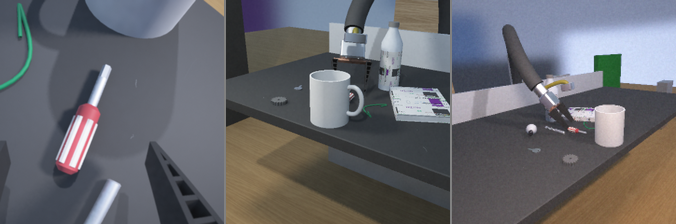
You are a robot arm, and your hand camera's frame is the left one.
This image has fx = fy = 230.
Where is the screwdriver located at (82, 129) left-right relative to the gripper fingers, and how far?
Right: 3 mm
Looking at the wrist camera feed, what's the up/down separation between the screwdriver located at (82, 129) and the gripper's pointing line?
Up: 3 mm
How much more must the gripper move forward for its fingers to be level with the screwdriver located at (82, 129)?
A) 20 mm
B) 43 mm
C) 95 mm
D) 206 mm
A) 20 mm
